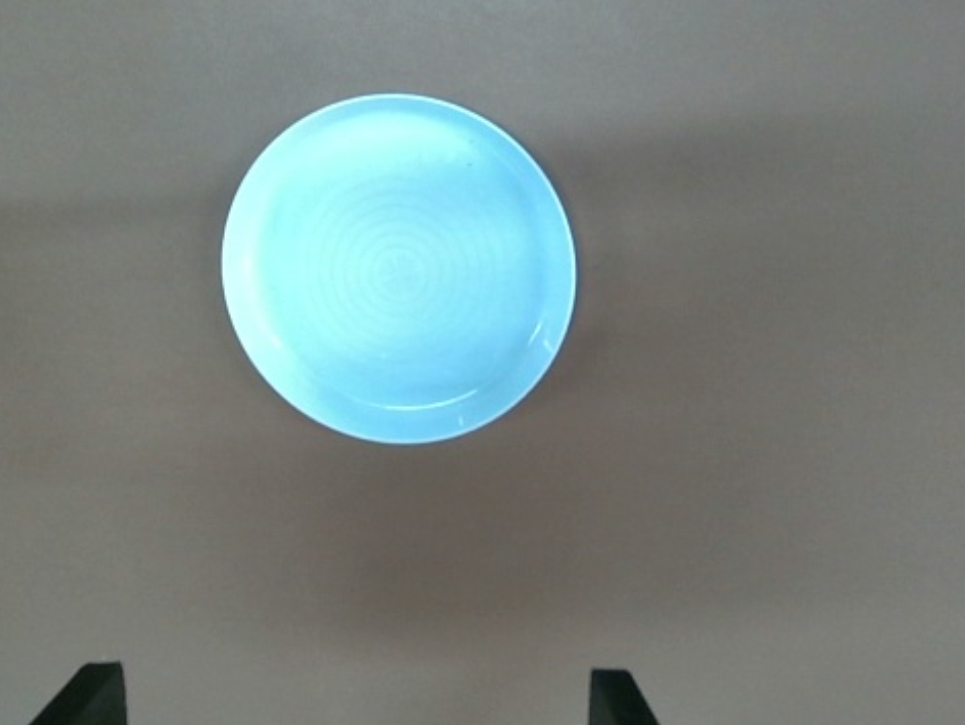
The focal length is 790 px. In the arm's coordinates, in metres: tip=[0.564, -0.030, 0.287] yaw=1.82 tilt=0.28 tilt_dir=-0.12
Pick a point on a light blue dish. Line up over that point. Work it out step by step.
Light blue dish: pixel (400, 256)
Where the gripper would land: (446, 314)
Gap right in the image ≈ -0.024 m
Gap up in the image ≈ 0.032 m
Image right, in the arm's axes = (cos(yaw), sin(yaw)) = (cos(1.82), sin(1.82)) = (-0.247, 0.969)
Image up, in the arm's axes = (-sin(yaw), cos(yaw)) = (-0.969, -0.247)
Move = gap right * image right + gap up * image up = -0.024 * (-0.247, 0.969) + 0.032 * (-0.969, -0.247) = (-0.025, -0.031) m
New position = tip + move = (0.564, -0.030) + (-0.025, -0.031) = (0.539, -0.061) m
Distance to move = sqrt((-0.025)^2 + (-0.031)^2) = 0.040 m
Lined up before moving (within 0.02 m)? 0.040 >= 0.02, so no
